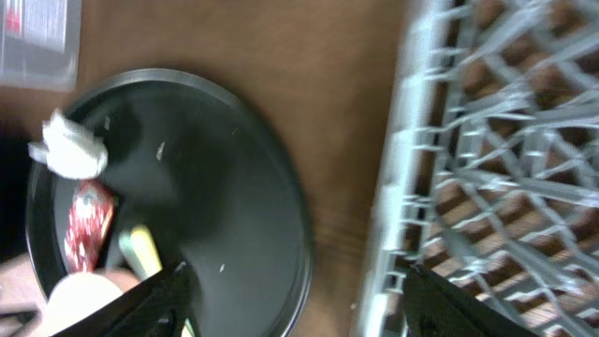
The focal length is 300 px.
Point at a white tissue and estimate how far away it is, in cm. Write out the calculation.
Position in the image: (73, 153)
Edges: (55, 173), (85, 129)
Size in pixels = sqrt((85 - 55)^2 + (173 - 129)^2) = 53 px
Physical size: about 6.0 cm
Depth = focal length * physical size / size in pixels = 300 * 6.0 / 53 = 34.0 cm
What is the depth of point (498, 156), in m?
0.26
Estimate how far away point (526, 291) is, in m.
0.25
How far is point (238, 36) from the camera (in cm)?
31.9
